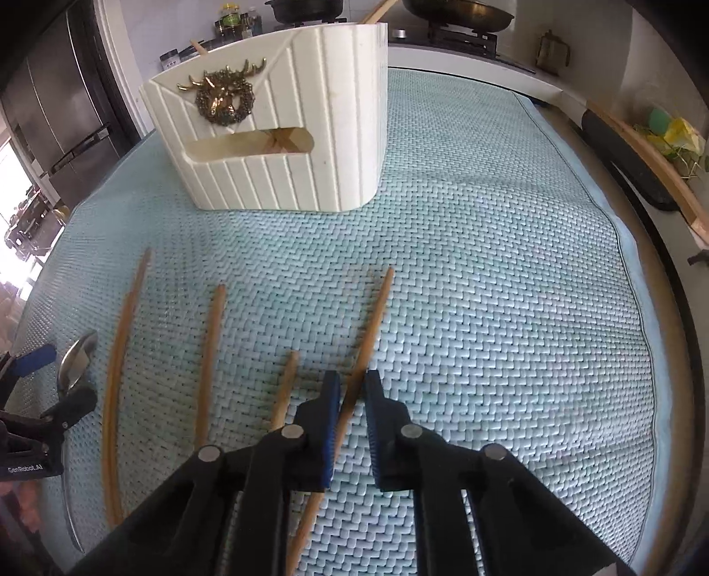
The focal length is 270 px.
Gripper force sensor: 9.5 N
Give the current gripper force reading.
9.5 N
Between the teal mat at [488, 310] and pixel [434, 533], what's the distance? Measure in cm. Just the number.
12.6
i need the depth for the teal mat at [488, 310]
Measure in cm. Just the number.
14.0
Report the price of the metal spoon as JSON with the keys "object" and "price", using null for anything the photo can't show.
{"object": "metal spoon", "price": null}
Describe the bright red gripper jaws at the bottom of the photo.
The jaws are black, not red.
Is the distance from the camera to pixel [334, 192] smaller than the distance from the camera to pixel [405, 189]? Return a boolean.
True
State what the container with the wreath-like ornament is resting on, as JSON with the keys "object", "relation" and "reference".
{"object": "container with wreath-like ornament", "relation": "on", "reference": "woven cloth"}
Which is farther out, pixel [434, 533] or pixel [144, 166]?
pixel [144, 166]
